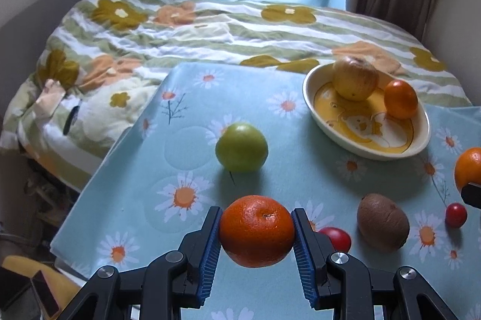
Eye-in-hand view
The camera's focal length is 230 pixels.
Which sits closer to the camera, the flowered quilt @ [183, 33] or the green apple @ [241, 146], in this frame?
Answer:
the green apple
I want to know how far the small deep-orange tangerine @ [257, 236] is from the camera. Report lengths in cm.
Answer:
about 9.5 cm
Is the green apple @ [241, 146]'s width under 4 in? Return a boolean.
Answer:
true
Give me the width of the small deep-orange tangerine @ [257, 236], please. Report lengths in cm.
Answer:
about 3.5 cm
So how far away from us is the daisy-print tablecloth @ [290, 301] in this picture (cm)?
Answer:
about 18.1 cm
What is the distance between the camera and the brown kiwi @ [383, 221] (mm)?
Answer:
about 192 mm
